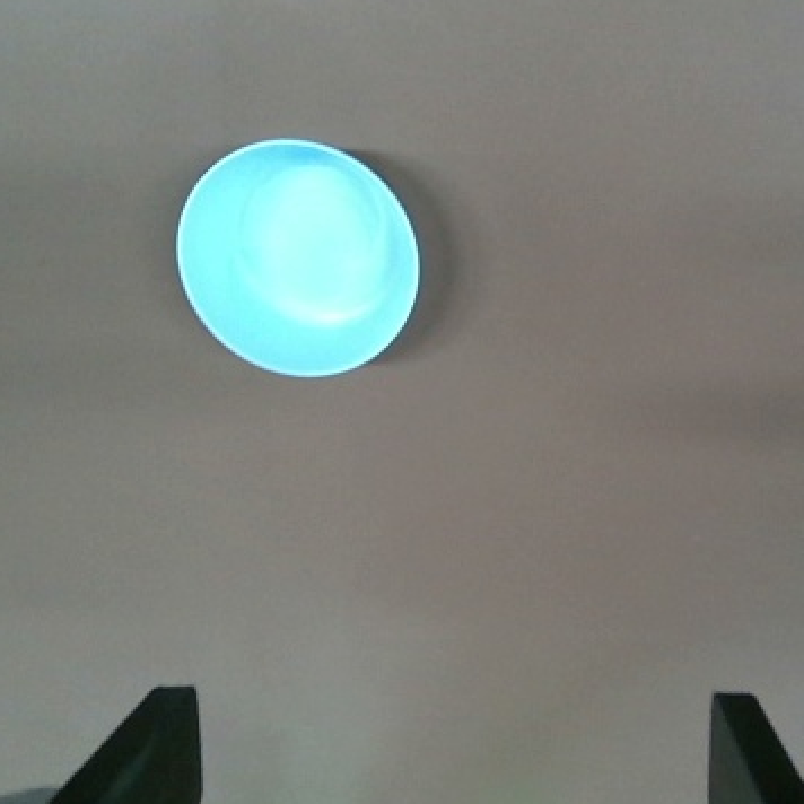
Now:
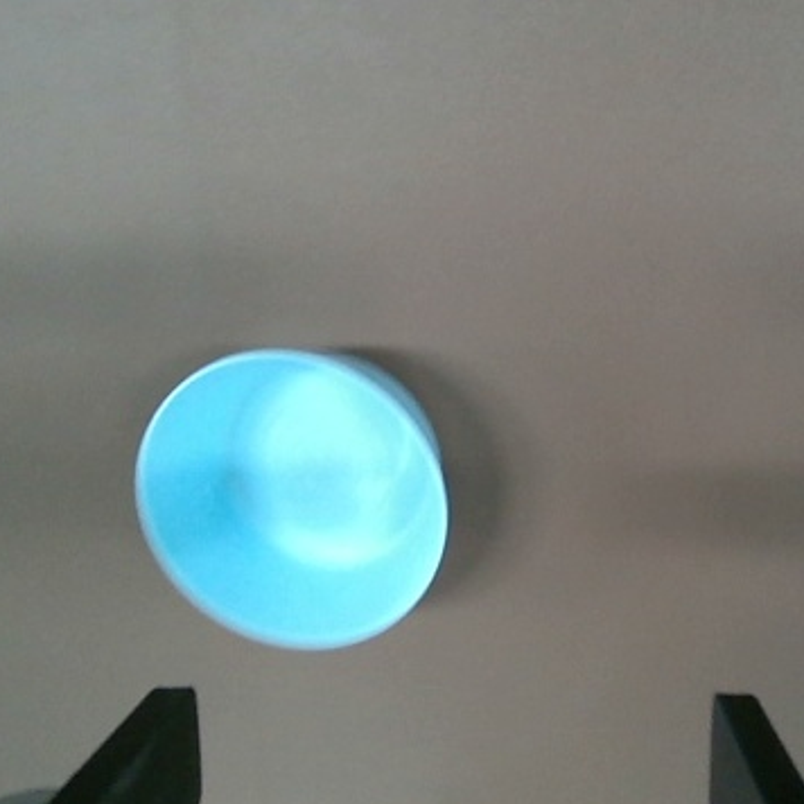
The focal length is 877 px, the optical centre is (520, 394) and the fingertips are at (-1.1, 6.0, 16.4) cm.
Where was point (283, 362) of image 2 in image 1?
[300, 148]
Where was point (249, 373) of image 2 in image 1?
[271, 157]
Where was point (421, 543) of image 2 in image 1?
[387, 311]
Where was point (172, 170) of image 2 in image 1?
out of view
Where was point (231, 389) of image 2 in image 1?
[251, 172]
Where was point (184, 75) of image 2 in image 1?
out of view
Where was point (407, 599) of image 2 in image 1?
[372, 350]
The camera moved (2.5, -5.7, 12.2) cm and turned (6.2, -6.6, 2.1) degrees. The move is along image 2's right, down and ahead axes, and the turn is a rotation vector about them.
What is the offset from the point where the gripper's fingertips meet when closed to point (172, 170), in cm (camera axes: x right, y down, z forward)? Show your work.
In image 1: out of view, so can't triangulate
Depth by eye ≈ 33.6 cm
Right of the camera = (x - centre x) · depth / focal length = (172 - 520) · 33.6 / 877 = -13.3 cm
Down from the camera = (y - centre y) · depth / focal length = (170 - 394) · 33.6 / 877 = -8.6 cm
From the fingertips = (right, down, depth) - fingertips = (-13.3, -8.6, 33.6) - (-1.1, 6.0, 16.4) = (-12.2, -14.6, 17.2) cm
Between the fingers? no
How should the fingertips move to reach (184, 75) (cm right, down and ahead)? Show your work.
In image 1: out of view, so can't triangulate
Depth by eye ≈ 32.5 cm
Right of the camera ≈ -12.6 cm
Down from the camera ≈ -11.9 cm
From the fingertips = (right, down, depth) - fingertips = (-12.6, -11.9, 32.5) - (-1.1, 6.0, 16.4) = (-11.5, -17.9, 16.1) cm
Between the fingers? no
